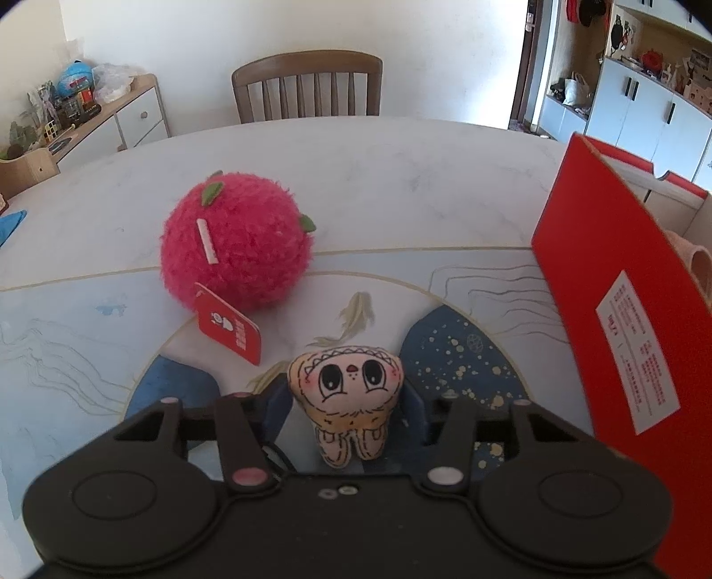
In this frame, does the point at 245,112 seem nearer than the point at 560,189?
No

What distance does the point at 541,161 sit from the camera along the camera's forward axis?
360 millimetres

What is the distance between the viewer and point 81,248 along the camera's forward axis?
0.861ft

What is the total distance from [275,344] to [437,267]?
0.12 metres

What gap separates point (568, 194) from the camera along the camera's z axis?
0.594 feet

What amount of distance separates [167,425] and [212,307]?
0.319 ft

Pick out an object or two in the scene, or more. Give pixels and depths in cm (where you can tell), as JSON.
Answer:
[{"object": "cluttered sideboard", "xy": [89, 120]}, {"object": "wooden chair", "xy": [309, 65], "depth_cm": 77.8}]

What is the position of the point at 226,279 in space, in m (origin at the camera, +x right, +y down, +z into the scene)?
(-0.063, -0.012, 0.162)

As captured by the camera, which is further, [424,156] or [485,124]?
[485,124]

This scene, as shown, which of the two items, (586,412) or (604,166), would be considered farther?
(586,412)

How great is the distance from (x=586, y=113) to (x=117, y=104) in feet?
9.02

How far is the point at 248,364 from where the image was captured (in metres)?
0.18

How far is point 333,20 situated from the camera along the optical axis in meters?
0.74

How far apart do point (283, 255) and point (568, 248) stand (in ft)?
0.61

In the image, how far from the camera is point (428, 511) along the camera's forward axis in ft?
0.17

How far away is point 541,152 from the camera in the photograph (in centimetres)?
37.7

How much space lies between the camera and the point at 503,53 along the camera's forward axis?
81.3cm

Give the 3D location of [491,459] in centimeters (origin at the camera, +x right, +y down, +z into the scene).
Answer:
(7.3, 8.1, 14.6)
